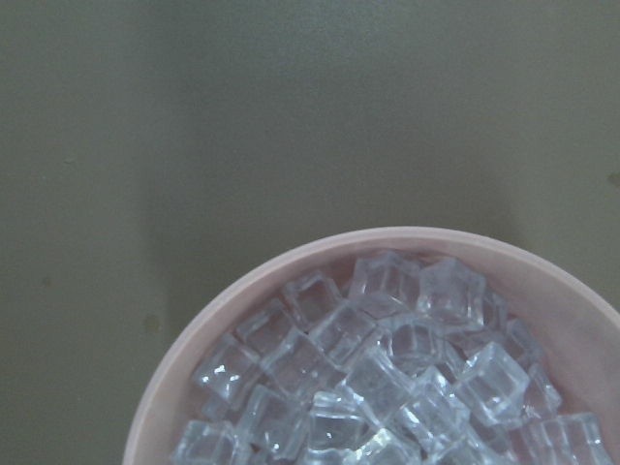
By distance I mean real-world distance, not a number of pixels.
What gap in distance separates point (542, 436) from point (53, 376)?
0.854 ft

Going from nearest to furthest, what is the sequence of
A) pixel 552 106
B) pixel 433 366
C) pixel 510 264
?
pixel 510 264, pixel 433 366, pixel 552 106

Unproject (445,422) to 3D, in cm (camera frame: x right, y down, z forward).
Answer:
(5.7, 8.2, 19.1)

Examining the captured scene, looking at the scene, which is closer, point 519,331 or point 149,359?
point 519,331

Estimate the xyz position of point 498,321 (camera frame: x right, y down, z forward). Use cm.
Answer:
(8.1, 3.9, 19.3)

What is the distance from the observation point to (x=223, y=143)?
9.98 inches

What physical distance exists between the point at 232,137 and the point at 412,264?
0.418 ft

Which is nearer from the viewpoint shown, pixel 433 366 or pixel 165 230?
pixel 433 366

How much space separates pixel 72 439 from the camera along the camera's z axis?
0.260 meters

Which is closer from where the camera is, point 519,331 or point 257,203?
point 519,331

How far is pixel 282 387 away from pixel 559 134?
20.1 cm

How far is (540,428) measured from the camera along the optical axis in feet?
0.655

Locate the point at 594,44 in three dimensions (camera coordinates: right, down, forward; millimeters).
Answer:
(157, -104, 247)

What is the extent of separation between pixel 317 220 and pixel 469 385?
0.376 ft

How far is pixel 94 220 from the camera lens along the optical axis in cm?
25.7

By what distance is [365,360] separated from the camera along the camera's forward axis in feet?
0.636

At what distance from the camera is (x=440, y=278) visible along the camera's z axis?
18.9 cm

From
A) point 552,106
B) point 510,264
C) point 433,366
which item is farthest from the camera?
point 552,106

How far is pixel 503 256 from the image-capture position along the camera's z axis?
0.511 ft

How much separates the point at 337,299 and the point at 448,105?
13.0cm

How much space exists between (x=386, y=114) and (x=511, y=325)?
0.128m

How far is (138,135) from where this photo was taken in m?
0.255

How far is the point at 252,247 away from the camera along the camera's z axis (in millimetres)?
255
